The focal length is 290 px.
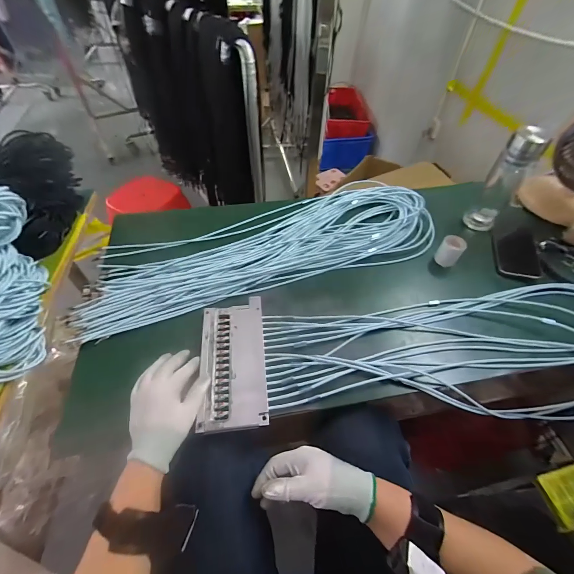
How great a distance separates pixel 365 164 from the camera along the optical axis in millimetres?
1691

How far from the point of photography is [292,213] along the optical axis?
696 mm

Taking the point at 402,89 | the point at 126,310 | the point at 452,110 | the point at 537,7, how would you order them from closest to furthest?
the point at 126,310 → the point at 537,7 → the point at 452,110 → the point at 402,89

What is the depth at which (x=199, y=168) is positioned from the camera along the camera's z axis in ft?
4.711

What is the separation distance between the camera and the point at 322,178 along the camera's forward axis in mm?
1929

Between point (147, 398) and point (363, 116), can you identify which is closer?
point (147, 398)

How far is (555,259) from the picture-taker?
0.666m

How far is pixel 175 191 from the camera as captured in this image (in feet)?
4.181

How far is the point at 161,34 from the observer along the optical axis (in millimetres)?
1106

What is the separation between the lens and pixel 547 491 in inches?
21.89

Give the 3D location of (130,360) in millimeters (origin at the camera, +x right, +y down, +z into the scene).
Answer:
(-255, 120, 479)

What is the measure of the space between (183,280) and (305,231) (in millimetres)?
282

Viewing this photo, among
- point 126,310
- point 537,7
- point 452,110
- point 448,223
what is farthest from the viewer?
point 452,110

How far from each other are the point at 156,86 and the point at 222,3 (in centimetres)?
141.1

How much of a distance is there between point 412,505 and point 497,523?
0.535 m

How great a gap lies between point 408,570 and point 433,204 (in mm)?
751

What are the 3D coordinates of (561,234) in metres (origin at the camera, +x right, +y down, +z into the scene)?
(0.635, -0.121, 0.681)

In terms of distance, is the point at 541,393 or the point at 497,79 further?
the point at 497,79

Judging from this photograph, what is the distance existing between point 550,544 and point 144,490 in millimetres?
712

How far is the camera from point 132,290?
526 mm

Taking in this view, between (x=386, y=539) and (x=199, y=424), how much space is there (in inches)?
10.31

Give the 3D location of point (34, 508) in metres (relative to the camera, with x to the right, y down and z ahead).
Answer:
(-0.525, 0.461, 0.613)

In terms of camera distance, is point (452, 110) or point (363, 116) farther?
point (363, 116)
